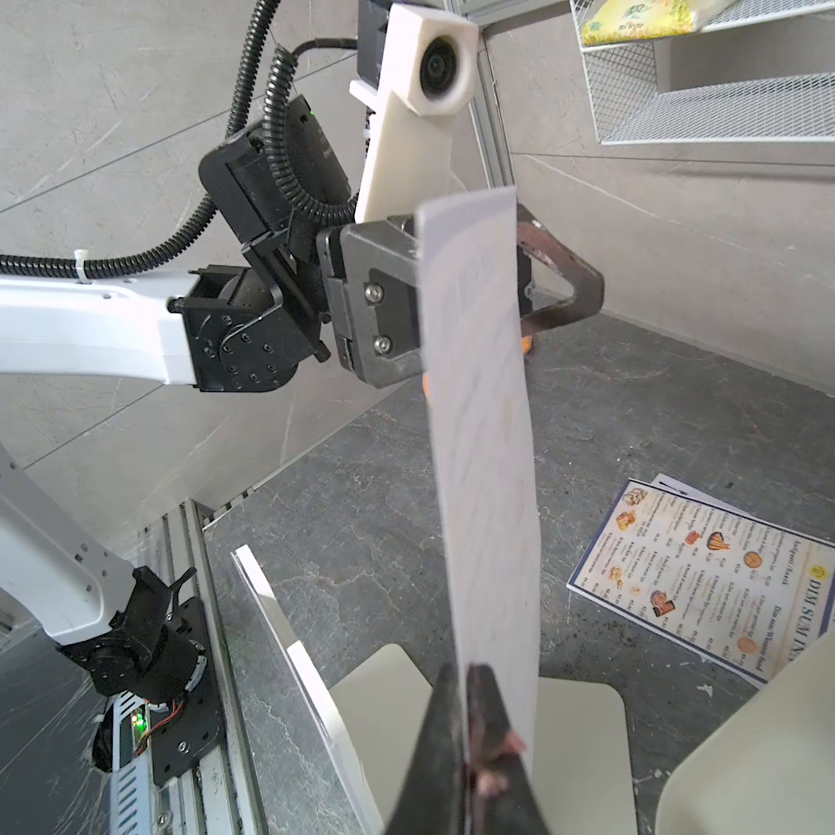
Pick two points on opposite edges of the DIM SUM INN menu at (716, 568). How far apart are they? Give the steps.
Physical size: about 13.9 cm
Edge pixels: (679, 641), (744, 514)
Size in pixels = sqrt((744 - 679)^2 + (641 - 514)^2) = 143 px
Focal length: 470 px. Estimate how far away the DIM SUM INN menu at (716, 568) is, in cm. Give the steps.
Depth = focal length * physical size / size in pixels = 470 * 13.9 / 143 = 45.7 cm
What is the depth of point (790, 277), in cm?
53.2
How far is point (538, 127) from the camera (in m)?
0.731
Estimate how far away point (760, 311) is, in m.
0.583
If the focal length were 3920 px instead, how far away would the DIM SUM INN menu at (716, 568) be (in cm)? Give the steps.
Depth = focal length * physical size / size in pixels = 3920 * 13.9 / 143 = 381.0 cm
